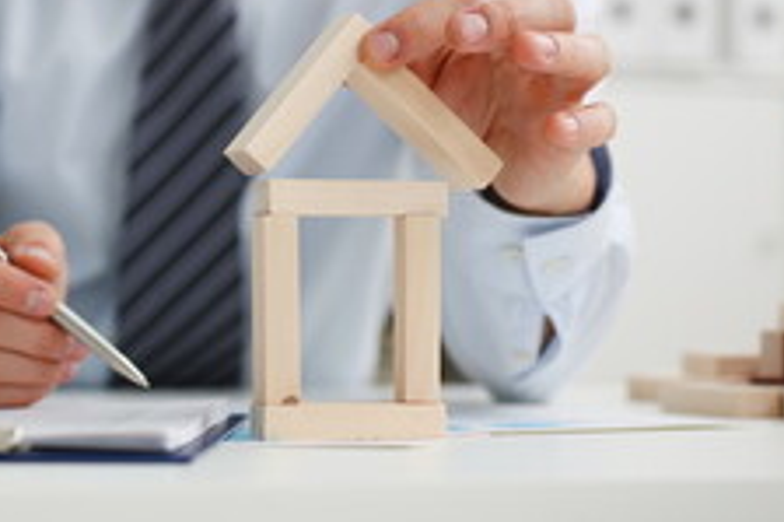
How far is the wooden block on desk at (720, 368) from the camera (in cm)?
136.5
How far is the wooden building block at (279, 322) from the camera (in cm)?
108.9
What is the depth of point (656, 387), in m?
1.402
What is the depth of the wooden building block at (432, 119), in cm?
111.1
